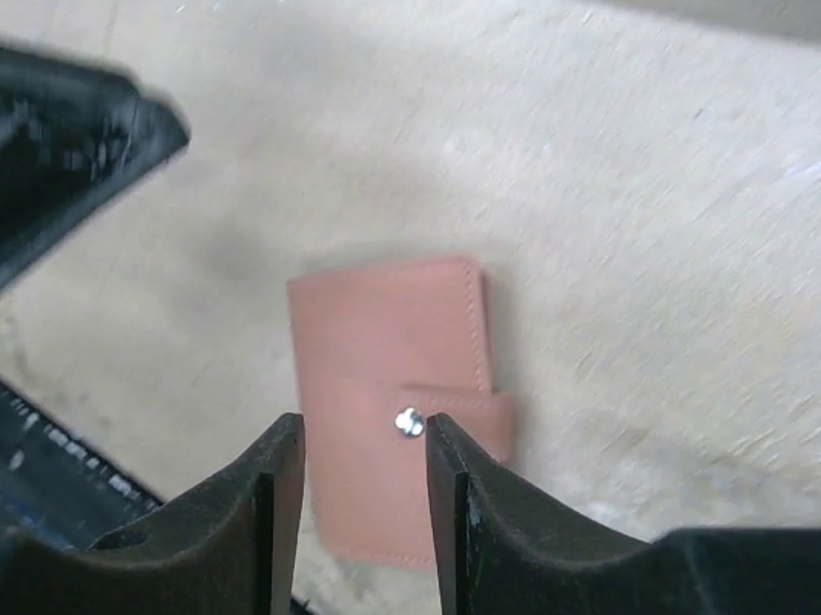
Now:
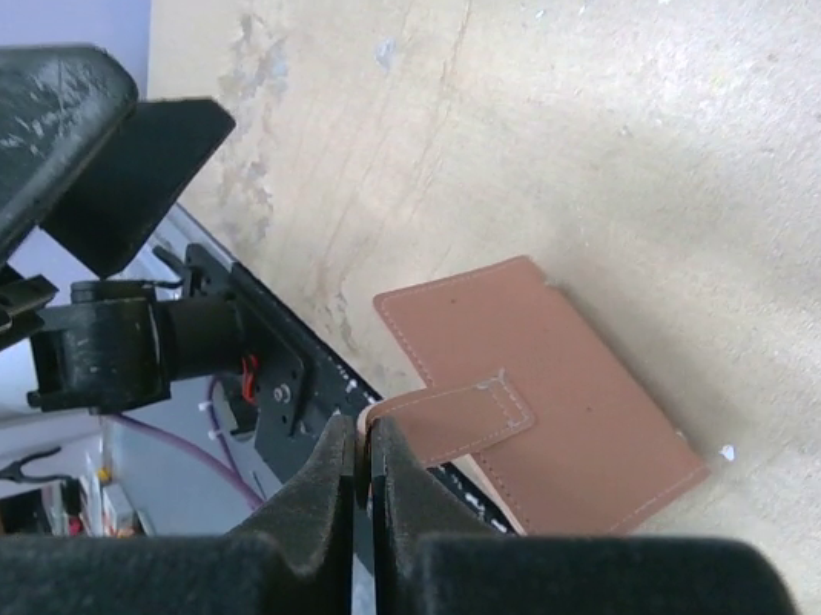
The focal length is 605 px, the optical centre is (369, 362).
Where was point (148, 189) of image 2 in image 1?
moved
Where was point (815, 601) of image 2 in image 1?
hidden
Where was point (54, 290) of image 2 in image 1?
moved
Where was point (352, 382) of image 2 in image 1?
[32, 417]
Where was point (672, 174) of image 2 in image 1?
[309, 157]
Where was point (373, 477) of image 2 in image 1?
on the gripper
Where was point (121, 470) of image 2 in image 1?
out of view
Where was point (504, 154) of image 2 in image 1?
hidden
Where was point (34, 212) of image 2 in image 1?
moved
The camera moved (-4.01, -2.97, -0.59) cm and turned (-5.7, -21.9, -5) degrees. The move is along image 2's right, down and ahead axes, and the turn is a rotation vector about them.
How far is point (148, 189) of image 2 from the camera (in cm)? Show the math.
In image 1: it moved, so can't triangulate
Depth by eye ≈ 21.1 cm
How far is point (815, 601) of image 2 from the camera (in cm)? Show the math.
In image 1: hidden, so can't triangulate
Depth by eye ≈ 20.3 cm
